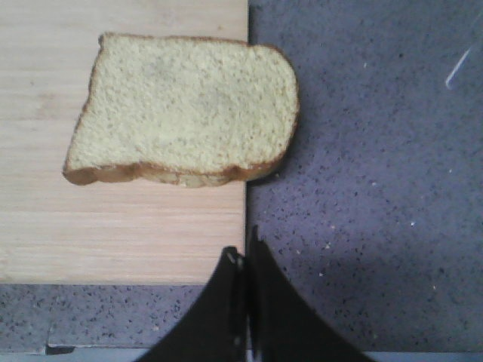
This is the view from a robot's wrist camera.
(1) In the real world, how wide is the bread @ (192, 112)? Tell me briefly.
Solution: Just about 0.138 m.
(2) What's the z-distance of the bread @ (192, 112) from the camera? Tell me briefly.
Solution: I'd say 0.240 m.
(3) Quick check: how far is the wooden cutting board @ (139, 231) from the bread @ (192, 112)? Tell me briefly.
Solution: It's about 0.082 m.
